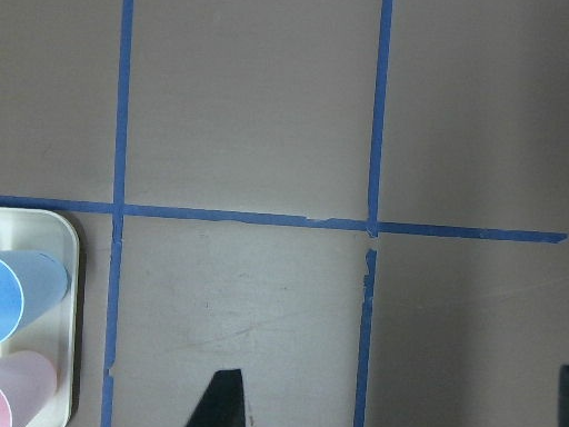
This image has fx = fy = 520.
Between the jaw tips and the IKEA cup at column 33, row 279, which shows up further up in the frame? the IKEA cup at column 33, row 279
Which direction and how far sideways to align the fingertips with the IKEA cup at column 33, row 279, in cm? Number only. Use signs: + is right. -28.0
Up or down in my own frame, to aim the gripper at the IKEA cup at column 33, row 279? down
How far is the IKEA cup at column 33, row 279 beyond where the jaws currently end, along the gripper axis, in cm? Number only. 25.5
